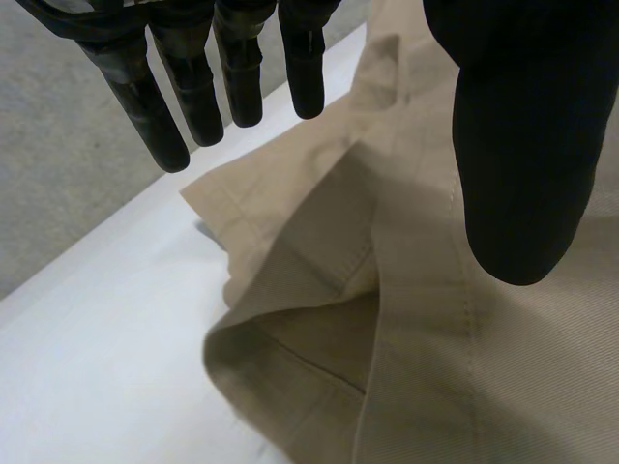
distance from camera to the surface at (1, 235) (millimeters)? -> about 567 mm
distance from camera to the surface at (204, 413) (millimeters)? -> about 185 mm
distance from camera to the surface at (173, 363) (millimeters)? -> about 228 mm
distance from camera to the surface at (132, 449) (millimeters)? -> about 190 mm
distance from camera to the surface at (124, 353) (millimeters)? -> about 266 mm
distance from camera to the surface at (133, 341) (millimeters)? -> about 272 mm
